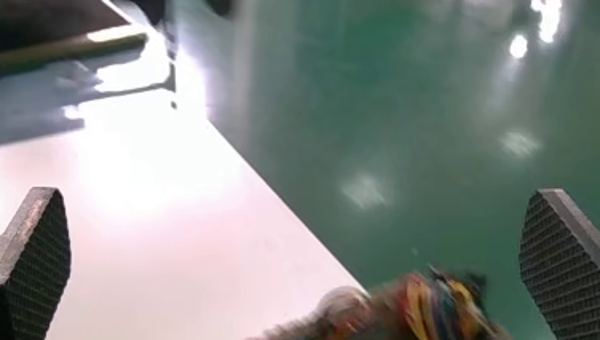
What's the depth of the spot at pixel column 184, row 185 in this frame?
0.987 m
What depth would a depth sensor at the camera report for the spot at pixel column 465, row 284?
0.440 m
What's the z-distance of the spot at pixel column 192, row 174 from the camera?
1.012 m
In this picture, how far from the camera is the spot at pixel column 93, row 150?
1.046 m
Need depth of the spot at pixel column 114, row 211 from the camera.
0.932 m
How far away does the spot at pixel column 165, row 189 sit from the point where this was shot?
0.979 m
Estimate the camera's range to the spot at pixel column 235, row 171.
1.026 m
